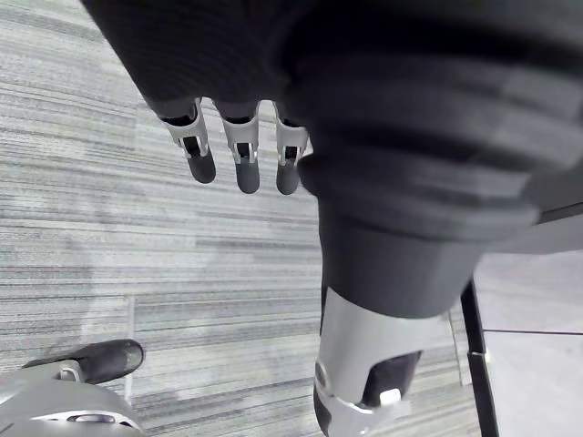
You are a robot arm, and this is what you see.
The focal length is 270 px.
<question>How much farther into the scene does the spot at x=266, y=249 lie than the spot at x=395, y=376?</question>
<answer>approx. 58.4 cm</answer>
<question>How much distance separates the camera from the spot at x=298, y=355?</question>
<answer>approx. 64.0 cm</answer>
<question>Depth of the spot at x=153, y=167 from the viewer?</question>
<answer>approx. 58.9 cm</answer>
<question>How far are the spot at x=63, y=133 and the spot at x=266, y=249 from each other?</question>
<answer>approx. 46.3 cm</answer>
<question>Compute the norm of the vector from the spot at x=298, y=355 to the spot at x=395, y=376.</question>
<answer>approx. 62.4 cm</answer>
